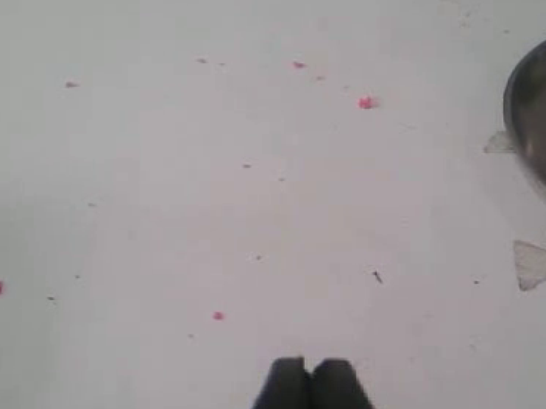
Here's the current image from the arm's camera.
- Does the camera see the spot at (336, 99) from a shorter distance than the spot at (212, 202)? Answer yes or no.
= no
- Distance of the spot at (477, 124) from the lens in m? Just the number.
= 0.404
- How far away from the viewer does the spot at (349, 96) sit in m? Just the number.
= 0.427
